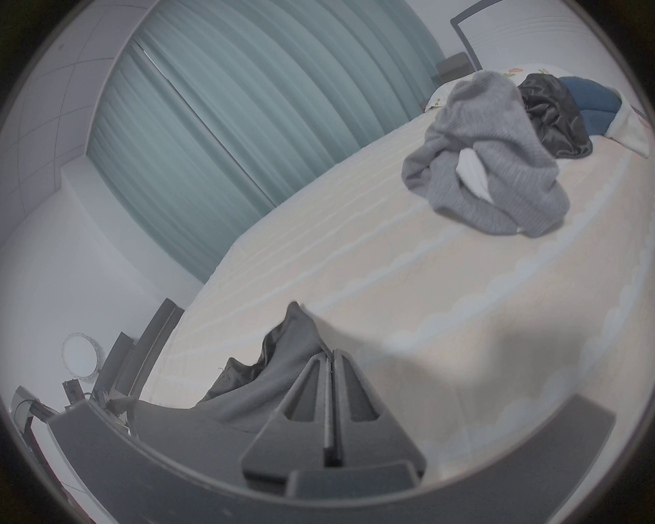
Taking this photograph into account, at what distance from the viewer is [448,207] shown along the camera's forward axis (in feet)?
0.490

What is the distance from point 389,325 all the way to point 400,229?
124mm

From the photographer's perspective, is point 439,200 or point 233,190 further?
point 233,190

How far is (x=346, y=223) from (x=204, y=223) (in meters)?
1.690

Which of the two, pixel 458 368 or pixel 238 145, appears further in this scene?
pixel 238 145

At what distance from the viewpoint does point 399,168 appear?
35.5cm

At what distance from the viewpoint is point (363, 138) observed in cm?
106.4

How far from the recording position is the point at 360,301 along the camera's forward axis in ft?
0.565

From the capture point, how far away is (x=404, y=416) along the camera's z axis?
83mm

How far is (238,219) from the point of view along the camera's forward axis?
1.431 metres

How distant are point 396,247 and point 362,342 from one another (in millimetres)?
110

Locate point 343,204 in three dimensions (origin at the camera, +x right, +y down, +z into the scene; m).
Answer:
(0.036, -0.131, 0.395)

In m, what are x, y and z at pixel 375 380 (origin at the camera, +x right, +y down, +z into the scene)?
(0.035, 0.086, 0.111)

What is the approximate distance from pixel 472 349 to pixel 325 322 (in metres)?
0.133

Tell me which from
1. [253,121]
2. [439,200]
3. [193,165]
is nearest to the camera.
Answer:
[439,200]

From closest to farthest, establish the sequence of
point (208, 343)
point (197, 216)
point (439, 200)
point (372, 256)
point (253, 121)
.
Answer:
point (439, 200) → point (372, 256) → point (208, 343) → point (253, 121) → point (197, 216)

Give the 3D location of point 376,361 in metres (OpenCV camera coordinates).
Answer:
(0.037, 0.076, 0.121)

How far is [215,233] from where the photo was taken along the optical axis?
152.0 cm

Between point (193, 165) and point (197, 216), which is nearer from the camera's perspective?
point (193, 165)

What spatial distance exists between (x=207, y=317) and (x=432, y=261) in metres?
0.584

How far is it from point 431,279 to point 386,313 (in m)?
0.049

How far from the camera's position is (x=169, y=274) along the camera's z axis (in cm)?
168.0

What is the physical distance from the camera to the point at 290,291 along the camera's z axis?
271 mm
